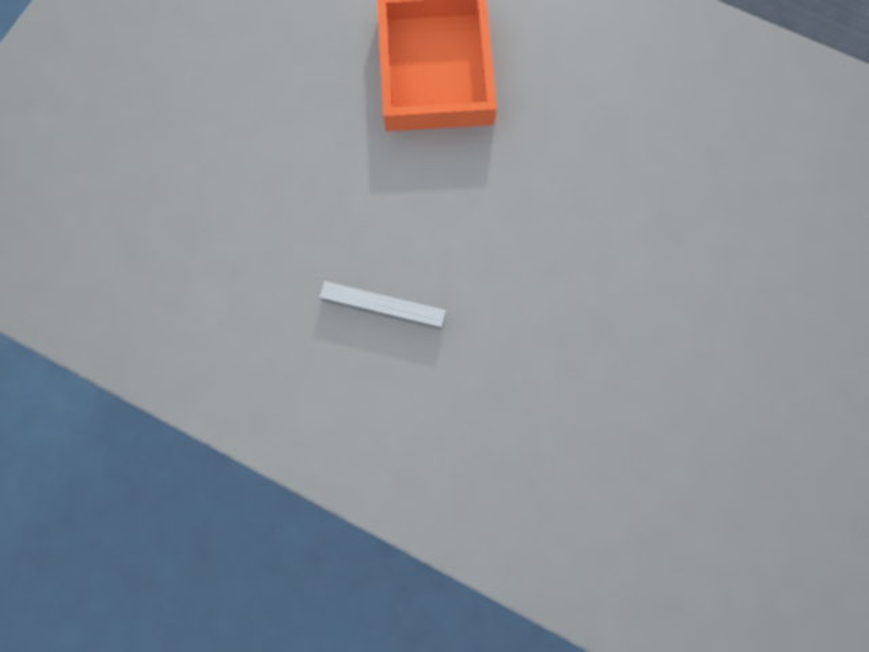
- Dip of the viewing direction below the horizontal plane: 76 degrees
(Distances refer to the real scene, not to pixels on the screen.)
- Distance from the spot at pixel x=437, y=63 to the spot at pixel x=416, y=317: 24.1 cm
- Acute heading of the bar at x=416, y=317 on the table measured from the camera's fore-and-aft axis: 75 degrees
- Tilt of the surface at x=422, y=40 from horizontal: 0 degrees
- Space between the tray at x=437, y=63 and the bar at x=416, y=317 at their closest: 15.0 cm
